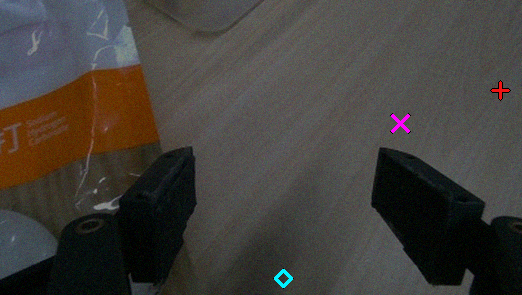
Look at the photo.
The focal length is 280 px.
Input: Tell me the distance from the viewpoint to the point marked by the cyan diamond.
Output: 128 mm
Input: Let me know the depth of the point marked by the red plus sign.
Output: 193 mm
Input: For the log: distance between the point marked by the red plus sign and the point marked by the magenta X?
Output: 85 mm
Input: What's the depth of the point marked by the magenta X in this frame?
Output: 173 mm
